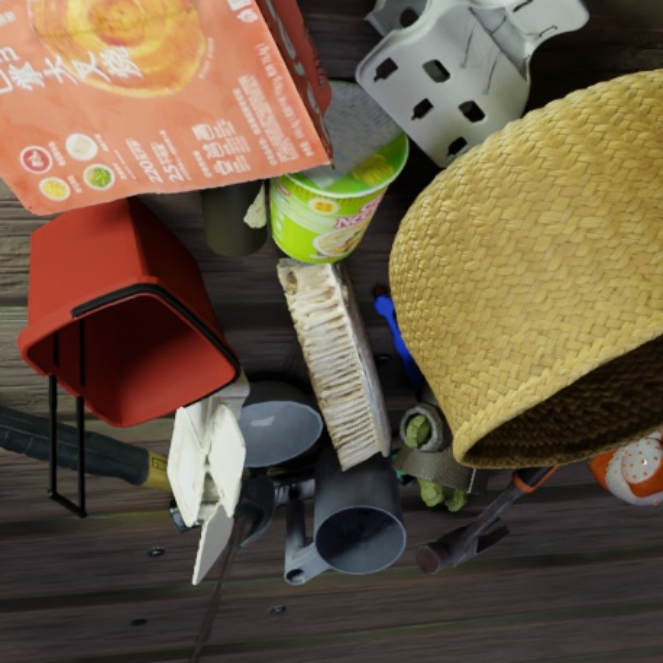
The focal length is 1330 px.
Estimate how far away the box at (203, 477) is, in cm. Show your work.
Opposite edges: (210, 395), (200, 583)
True span across the line of sight ≈ 15.2 cm
Span in the image = √((210 - 200)² + (583 - 395)²) = 188 px
Distance from the camera = focal length · true span / span in the image = 1330 · 15.2 / 188 = 107.5 cm
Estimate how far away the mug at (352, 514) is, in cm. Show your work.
Opposite edges: (329, 443), (329, 570)
True span across the line of sight ≈ 11.9 cm
Span in the image = 570 - 443 = 127 px
Distance from the camera = focal length · true span / span in the image = 1330 · 11.9 / 127 = 124.6 cm
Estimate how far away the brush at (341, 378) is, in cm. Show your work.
Opposite edges: (294, 259), (356, 466)
True span across the line of sight ≈ 18.2 cm
Span in the image = √((356 - 294)² + (466 - 259)²) = 216 px
Distance from the camera = focal length · true span / span in the image = 1330 · 18.2 / 216 = 112.1 cm
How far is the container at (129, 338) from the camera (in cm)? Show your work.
Opposite edges: (29, 250), (85, 511)
True span across the line of sight ≈ 19.1 cm
Span in the image = √((85 - 29)² + (511 - 250)²) = 267 px
Distance from the camera = focal length · true span / span in the image = 1330 · 19.1 / 267 = 95.1 cm
